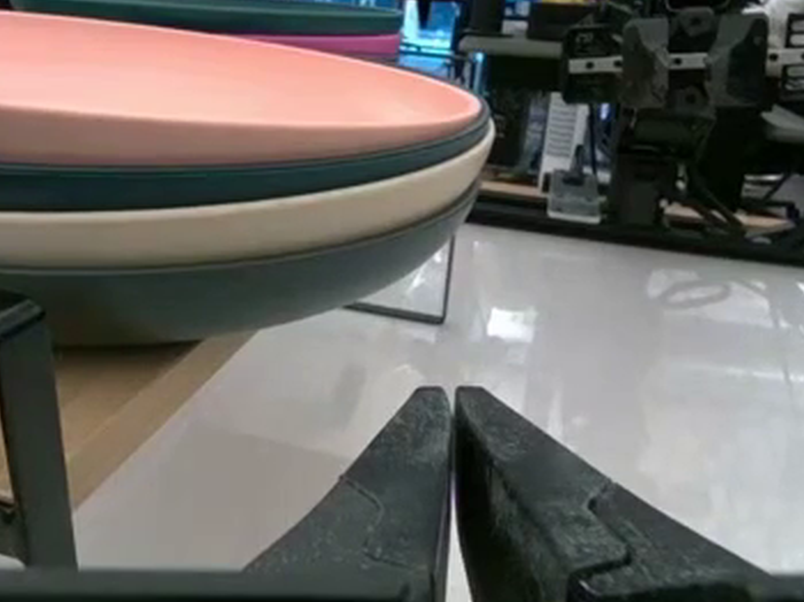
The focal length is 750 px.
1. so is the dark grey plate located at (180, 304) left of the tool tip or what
yes
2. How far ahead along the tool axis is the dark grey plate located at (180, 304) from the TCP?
3.2 centimetres or so.
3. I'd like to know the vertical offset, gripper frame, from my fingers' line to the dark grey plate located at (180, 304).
I'd say 0.8 centimetres up.
